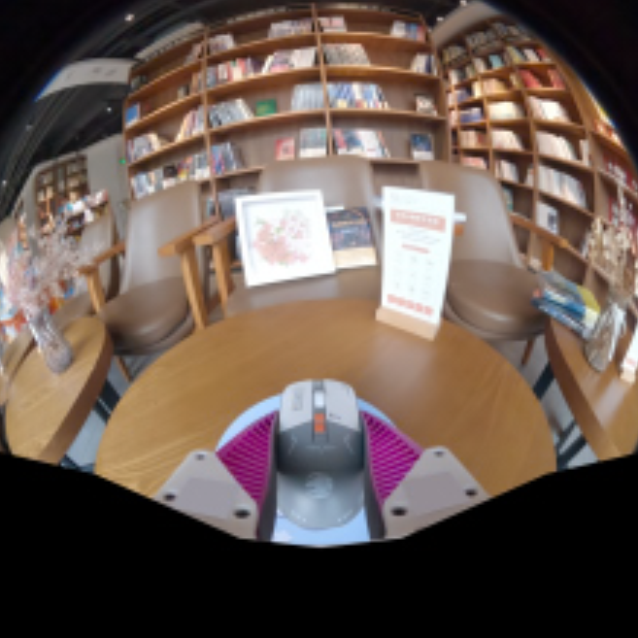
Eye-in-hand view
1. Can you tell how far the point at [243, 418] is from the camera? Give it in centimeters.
It's about 28 centimeters away.
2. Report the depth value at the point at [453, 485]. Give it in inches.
Roughly 3 inches.
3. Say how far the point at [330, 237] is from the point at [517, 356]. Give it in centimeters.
About 111 centimeters, straight-line.
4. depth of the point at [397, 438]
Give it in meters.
I'd estimate 0.11 meters.
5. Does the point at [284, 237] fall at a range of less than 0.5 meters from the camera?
no
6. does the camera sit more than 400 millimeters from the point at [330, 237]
yes
